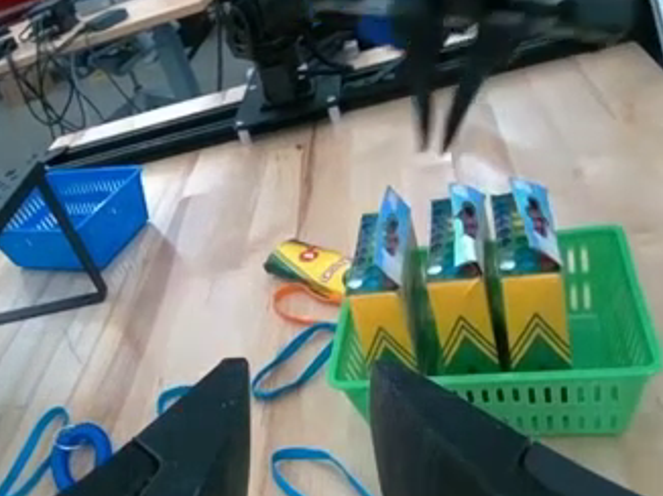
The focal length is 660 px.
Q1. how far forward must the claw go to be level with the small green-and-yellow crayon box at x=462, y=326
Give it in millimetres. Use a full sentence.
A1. The fingertips would come level with the small green-and-yellow crayon box at x=462, y=326 after a forward move of 193 millimetres.

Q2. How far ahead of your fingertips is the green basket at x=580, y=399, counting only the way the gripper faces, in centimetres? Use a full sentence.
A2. Moving straight along its axis, the tool tip reaches the level of the green basket at x=580, y=399 after 17 centimetres.

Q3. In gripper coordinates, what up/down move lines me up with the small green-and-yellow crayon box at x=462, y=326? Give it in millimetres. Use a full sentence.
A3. In the gripper's own frame, the vertical correction needed to align with the small green-and-yellow crayon box at x=462, y=326 is 73 millimetres down.

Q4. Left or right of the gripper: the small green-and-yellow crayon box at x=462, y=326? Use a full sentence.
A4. To reach the small green-and-yellow crayon box at x=462, y=326, the hand has to go right.

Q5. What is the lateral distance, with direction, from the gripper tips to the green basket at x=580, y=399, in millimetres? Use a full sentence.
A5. The horizontal offset in the image from the tool tip to the green basket at x=580, y=399 is 141 millimetres to the right.

